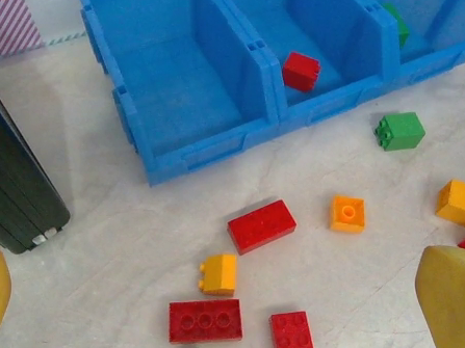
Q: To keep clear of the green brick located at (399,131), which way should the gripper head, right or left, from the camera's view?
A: left
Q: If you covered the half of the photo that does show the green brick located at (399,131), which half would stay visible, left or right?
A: left
